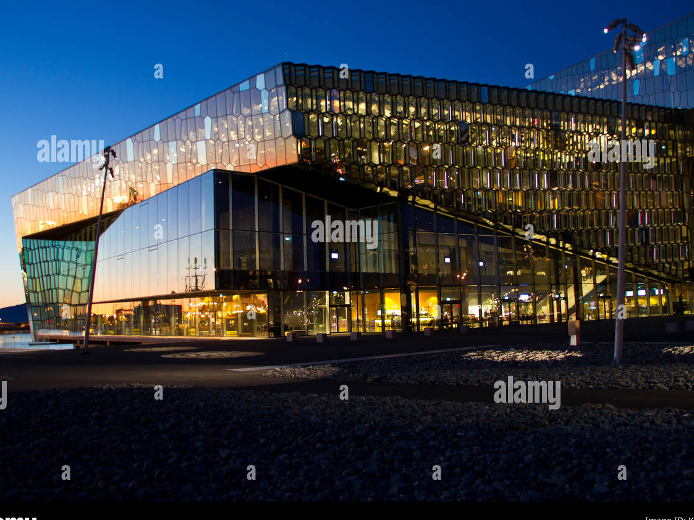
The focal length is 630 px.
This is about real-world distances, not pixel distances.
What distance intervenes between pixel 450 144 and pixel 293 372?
27765 mm

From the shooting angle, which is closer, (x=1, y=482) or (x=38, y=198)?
(x=1, y=482)

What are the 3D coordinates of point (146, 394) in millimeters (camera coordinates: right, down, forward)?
(-3806, 2567, 11919)

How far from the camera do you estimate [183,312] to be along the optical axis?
46.2 m

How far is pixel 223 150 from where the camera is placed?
131 ft

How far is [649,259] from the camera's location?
168 ft

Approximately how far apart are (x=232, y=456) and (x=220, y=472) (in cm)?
58

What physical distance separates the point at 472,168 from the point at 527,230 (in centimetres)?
683

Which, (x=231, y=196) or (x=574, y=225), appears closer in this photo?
(x=231, y=196)

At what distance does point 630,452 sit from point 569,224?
4292cm

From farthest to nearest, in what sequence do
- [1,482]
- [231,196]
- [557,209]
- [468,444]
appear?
[557,209], [231,196], [468,444], [1,482]

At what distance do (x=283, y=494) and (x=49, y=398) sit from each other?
293 inches

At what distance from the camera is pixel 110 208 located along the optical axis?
5472 centimetres

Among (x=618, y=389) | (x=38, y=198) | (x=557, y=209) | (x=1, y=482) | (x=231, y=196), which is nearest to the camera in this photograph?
(x=1, y=482)

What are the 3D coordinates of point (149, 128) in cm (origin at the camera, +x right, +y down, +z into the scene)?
(-1515, -1006, 4806)

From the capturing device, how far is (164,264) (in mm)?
44736

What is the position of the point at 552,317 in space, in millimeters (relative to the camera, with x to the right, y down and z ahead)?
(15750, 4436, 48265)

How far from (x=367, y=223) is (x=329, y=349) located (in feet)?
57.9

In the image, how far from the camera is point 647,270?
52524 mm

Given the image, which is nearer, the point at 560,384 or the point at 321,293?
the point at 560,384

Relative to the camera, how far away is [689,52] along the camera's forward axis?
53.7 metres

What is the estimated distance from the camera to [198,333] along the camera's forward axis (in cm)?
4467

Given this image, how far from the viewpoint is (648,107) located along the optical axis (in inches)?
2085
